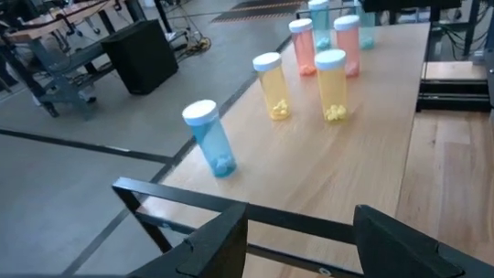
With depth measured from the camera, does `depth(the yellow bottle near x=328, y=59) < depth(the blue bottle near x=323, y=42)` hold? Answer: yes
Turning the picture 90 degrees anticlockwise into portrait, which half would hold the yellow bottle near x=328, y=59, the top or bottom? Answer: top
